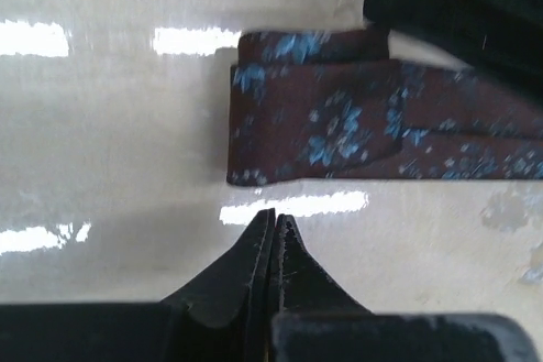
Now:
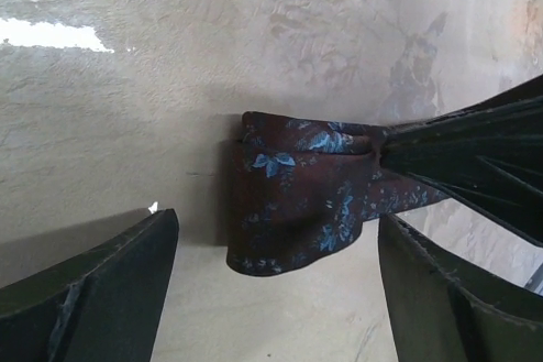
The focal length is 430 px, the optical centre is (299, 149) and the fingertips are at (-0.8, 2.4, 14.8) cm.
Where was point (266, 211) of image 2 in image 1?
[245, 125]
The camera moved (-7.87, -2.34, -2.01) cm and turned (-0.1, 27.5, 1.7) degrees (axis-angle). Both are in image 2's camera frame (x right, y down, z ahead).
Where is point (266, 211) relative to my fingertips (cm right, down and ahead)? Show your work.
Match in image 1: (245, 125)
Lens distortion: small
With the camera's turn undone = (245, 125) rotated by (0.1, -27.5, -1.7) degrees = (1, 125)
Parallax in x = 1 - 266 = -265 px
Pixels from centre = 1 - 299 = -298 px
Depth = (focal length · move right - pixels from centre · move ahead) / parallax = (430 · (-7.87) - (-298) · (-2.01)) / (-265) = (-3384.1 - 598.98) / (-265) = -3983.08 / (-265) = 15.0 cm
Right of the camera = (x - centre x) · depth / focal length = (266 - 299) · 15.0 / 430 = -1.2 cm
Down from the camera = (y - centre y) · depth / focal length = (211 - 149) · 15.0 / 430 = 2.2 cm
From the fingertips = (right, down, depth) - fingertips = (-1.2, 2.2, 15.0) - (-0.8, 2.4, 14.8) = (-0.4, -0.2, 0.2) cm
Between the fingers? yes
